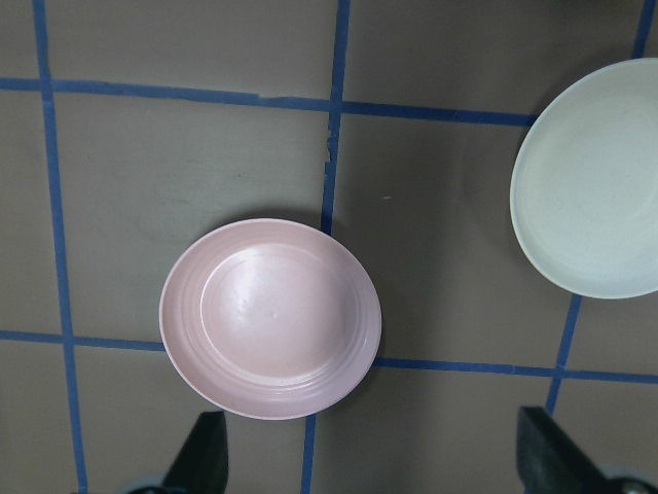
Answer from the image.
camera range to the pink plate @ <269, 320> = 45.8 cm
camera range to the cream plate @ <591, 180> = 41.3 cm
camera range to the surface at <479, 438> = 50.2 cm
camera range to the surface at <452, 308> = 45.6 cm
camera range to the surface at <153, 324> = 46.2 cm
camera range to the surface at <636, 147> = 40.5 cm
